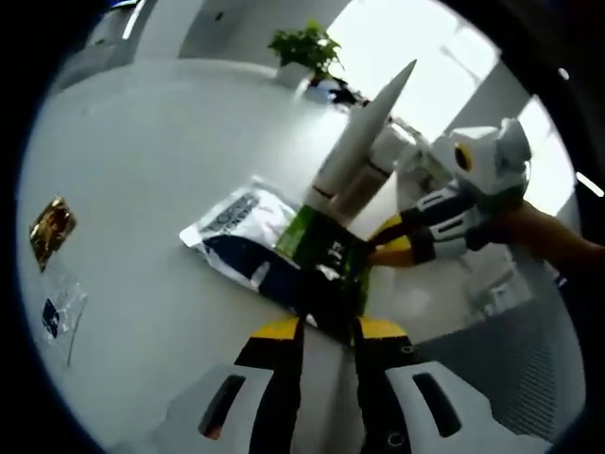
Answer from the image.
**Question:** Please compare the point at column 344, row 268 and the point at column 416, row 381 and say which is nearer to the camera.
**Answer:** The point at column 416, row 381 is nearer.

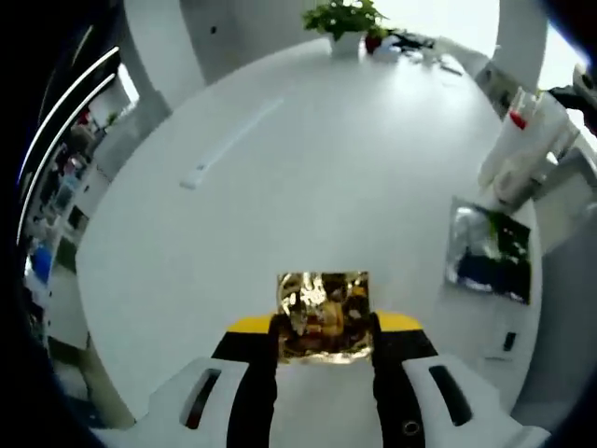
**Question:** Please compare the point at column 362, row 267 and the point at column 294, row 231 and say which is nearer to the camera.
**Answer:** The point at column 362, row 267 is nearer.

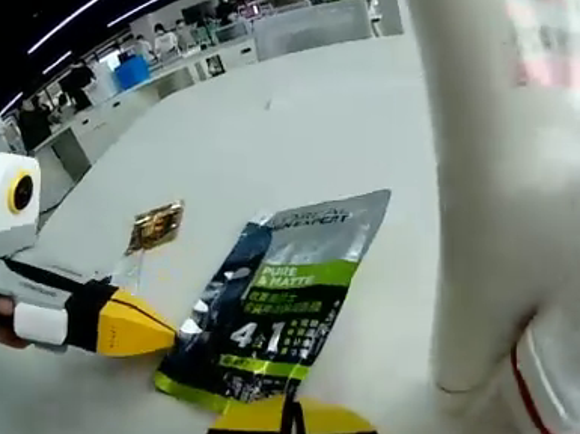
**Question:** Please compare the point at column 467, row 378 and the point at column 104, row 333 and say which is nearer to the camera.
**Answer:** The point at column 467, row 378 is nearer.

